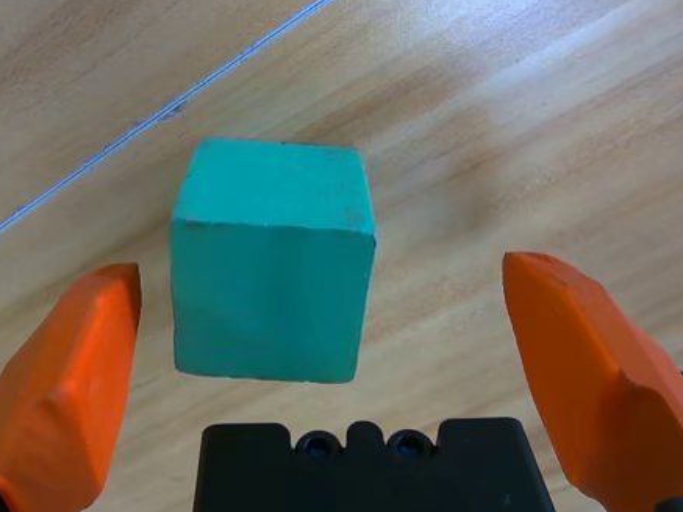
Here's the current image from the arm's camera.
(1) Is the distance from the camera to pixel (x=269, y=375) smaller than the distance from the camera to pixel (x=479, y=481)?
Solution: no
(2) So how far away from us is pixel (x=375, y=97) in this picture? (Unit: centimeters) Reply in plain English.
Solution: It's 14.5 centimeters away.
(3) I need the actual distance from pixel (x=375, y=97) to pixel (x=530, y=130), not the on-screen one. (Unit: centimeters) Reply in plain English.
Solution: I'd say 3.9 centimeters.
